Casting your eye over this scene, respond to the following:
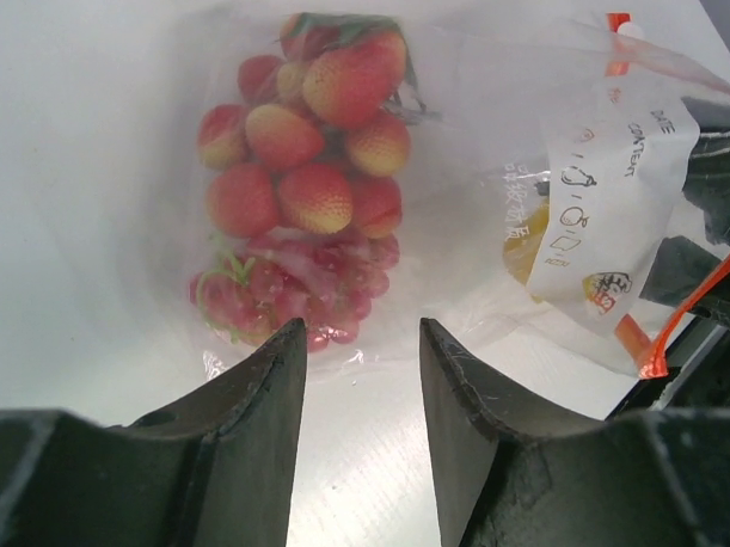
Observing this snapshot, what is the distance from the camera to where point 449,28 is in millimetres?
370

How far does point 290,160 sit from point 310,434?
15.6 cm

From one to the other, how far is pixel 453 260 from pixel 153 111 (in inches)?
8.43

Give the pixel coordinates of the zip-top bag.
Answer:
[485, 129]

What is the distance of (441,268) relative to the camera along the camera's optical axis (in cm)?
32.4

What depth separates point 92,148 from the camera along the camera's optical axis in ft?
0.856

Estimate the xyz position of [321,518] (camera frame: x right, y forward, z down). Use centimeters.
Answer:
(-2.5, 26.7, 14.2)

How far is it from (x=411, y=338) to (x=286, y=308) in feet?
0.329

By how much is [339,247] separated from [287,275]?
3.1 centimetres

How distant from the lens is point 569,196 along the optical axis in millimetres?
193

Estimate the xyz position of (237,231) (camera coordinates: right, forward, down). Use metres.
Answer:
(-0.064, 0.235, -0.021)

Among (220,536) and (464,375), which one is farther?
(464,375)

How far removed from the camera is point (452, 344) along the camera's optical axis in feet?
0.383

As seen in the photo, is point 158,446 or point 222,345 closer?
point 158,446

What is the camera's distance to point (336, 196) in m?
0.236

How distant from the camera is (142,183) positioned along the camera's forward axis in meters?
0.267

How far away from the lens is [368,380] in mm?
292

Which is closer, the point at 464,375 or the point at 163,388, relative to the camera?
the point at 464,375
